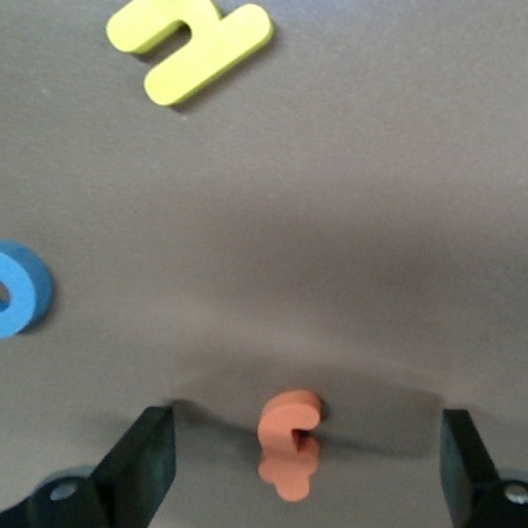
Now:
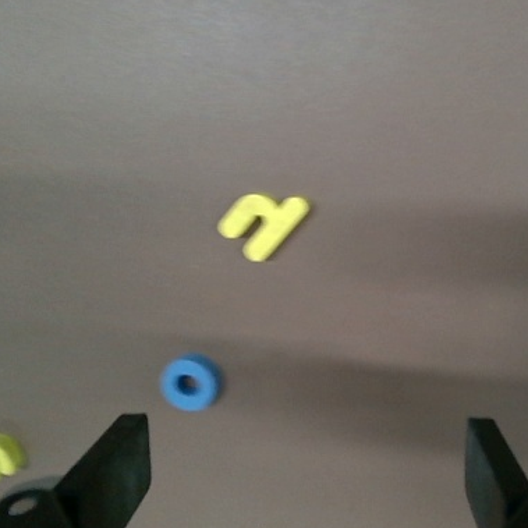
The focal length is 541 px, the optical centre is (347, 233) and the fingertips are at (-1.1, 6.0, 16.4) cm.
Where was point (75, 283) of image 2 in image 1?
out of view
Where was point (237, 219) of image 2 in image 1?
[147, 19]
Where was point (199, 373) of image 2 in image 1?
[15, 278]
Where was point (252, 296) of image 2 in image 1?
[138, 165]
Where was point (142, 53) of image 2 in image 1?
out of view
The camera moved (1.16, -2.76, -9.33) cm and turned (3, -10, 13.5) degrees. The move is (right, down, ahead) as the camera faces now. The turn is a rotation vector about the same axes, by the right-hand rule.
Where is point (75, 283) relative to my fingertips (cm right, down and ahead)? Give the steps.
In image 1: out of view, so can't triangulate
Depth ≈ 24.9 cm
Right of the camera = (x − centre x) × depth ÷ focal length = (75 − 347) × 24.9 ÷ 541 = -12.5 cm
Down from the camera = (y − centre y) × depth ÷ focal length = (283 − 233) × 24.9 ÷ 541 = 2.3 cm
From the fingertips = (right, down, depth) − fingertips = (-12.5, 2.3, 24.9) − (-1.1, 6.0, 16.4) = (-11.4, -3.7, 8.5) cm
Between the fingers? no
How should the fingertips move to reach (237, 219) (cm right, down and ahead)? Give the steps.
In image 1: (147, 19)
Lens distortion: small
Without the rotation = (147, 19) rotated by (-3, 10, -13.5) degrees = (213, 99)
Disparity in y = 99 − 219 = -120 px
Pixels from centre = 99 − 233 = -134 px
Depth = (focal length × move down − pixels from centre × move ahead) ÷ disparity = (541 × (-2.76) − (-134) × (-9.33)) ÷ (-120) = (-1493.16 − 1250.22) ÷ (-120) = -2743.38 ÷ (-120) = 22.9 cm
Right of the camera = (x − centre x) × depth ÷ focal length = (237 − 347) × 22.9 ÷ 541 = -4.7 cm
Down from the camera = (y − centre y) × depth ÷ focal length = (219 − 233) × 22.9 ÷ 541 = -0.6 cm
From the fingertips = (right, down, depth) − fingertips = (-4.7, -0.6, 22.9) − (-1.1, 6.0, 16.4) = (-3.6, -6.6, 6.5) cm
Between the fingers? no
